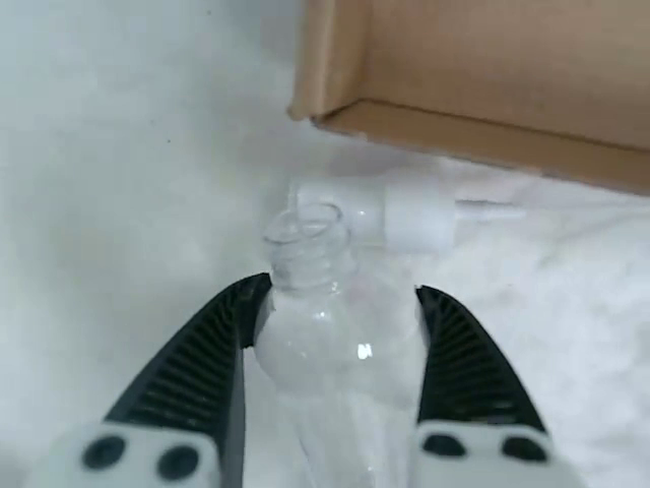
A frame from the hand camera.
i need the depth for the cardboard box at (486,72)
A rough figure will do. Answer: around 13 centimeters
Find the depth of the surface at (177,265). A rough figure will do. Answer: around 15 centimeters
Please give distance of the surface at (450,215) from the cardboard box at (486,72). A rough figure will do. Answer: around 4 centimeters
